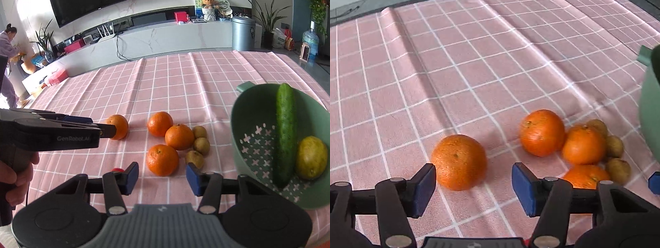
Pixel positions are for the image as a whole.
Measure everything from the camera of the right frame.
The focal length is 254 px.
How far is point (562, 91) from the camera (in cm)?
29.6
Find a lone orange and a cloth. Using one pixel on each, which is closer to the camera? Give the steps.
Lone orange: pixel (459, 162), depth ~ 19.6 cm
Cloth: pixel (438, 51), depth ~ 34.1 cm
Comparison: 19.6 < 34.1
Answer: lone orange
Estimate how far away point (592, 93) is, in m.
0.29
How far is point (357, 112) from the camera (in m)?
0.26
